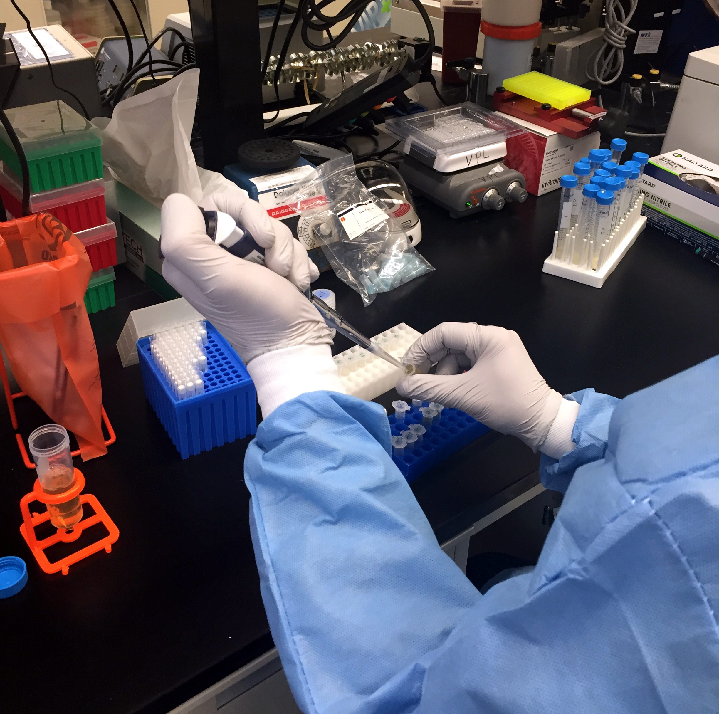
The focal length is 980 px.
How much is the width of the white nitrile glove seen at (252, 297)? 0.086 metres
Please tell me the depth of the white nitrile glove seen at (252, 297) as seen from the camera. 0.731 metres
